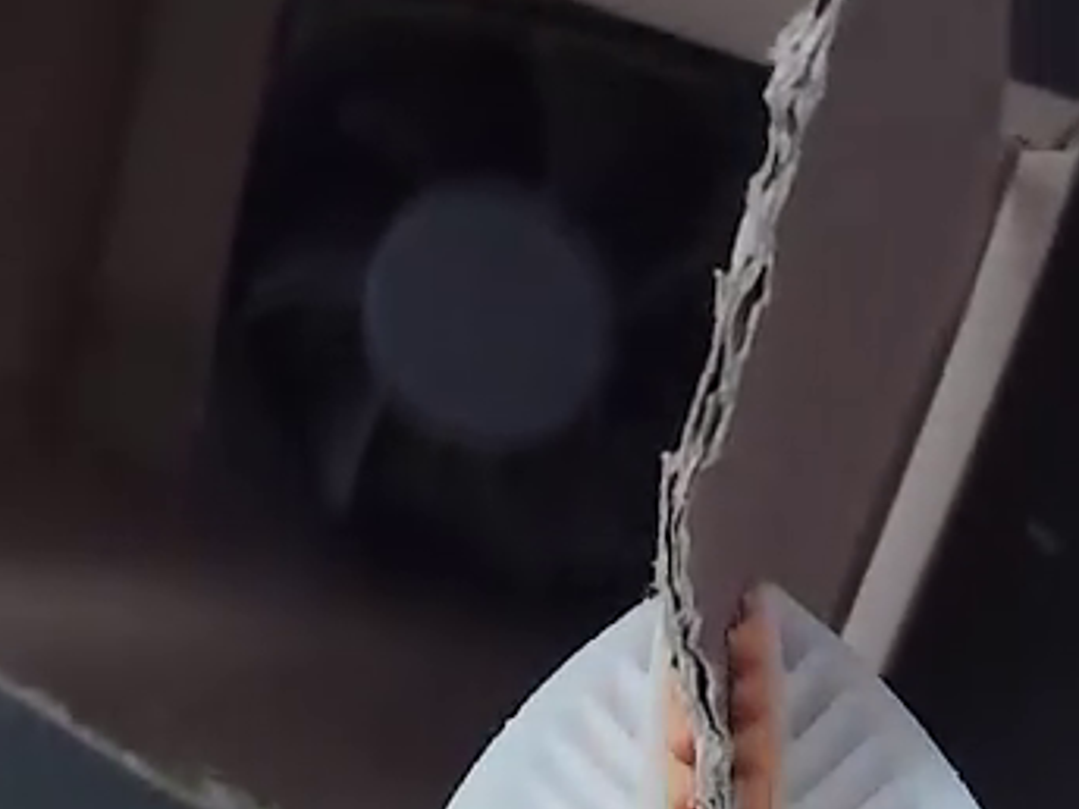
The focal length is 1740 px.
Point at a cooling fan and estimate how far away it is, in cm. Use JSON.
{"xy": [478, 311], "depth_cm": 28.1}
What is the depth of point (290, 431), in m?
0.29
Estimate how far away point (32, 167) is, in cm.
28.4
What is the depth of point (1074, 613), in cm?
28.2
